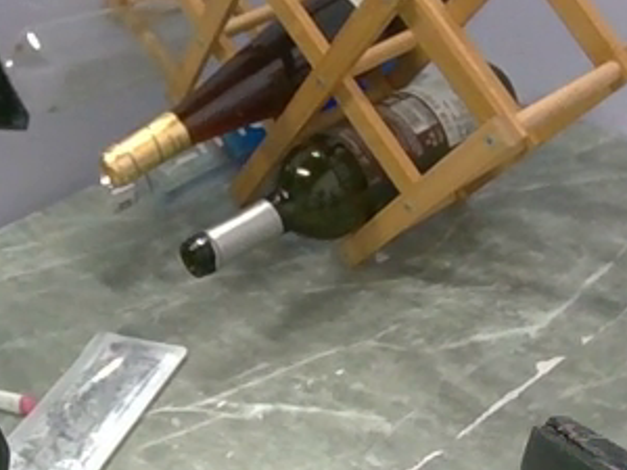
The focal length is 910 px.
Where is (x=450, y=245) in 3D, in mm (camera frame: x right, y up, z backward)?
(107, -9, -720)

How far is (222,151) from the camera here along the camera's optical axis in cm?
80.3

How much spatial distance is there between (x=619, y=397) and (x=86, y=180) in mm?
582

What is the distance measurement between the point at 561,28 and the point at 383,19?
355mm

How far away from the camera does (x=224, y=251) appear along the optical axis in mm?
608

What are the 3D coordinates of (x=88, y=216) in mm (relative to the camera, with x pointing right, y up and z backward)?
(-211, 16, -852)

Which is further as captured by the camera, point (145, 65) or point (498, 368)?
point (145, 65)

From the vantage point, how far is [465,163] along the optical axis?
54.5 centimetres

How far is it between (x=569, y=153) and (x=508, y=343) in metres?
0.26

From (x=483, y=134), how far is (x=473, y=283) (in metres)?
0.17

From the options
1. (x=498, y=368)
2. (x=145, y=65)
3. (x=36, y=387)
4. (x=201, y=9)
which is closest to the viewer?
(x=498, y=368)

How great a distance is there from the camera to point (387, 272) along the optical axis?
2.304 feet

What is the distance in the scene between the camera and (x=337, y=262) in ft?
2.38

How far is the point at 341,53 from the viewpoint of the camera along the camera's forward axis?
0.60 m

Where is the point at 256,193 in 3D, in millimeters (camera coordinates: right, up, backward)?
(-50, 34, -788)

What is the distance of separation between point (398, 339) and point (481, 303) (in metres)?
0.07

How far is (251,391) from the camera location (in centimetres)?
60.7

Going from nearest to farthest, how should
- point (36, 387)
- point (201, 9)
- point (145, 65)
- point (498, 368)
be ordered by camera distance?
1. point (498, 368)
2. point (36, 387)
3. point (201, 9)
4. point (145, 65)

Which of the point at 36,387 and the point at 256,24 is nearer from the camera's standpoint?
the point at 36,387

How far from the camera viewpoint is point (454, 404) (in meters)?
0.57

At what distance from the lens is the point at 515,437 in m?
0.54
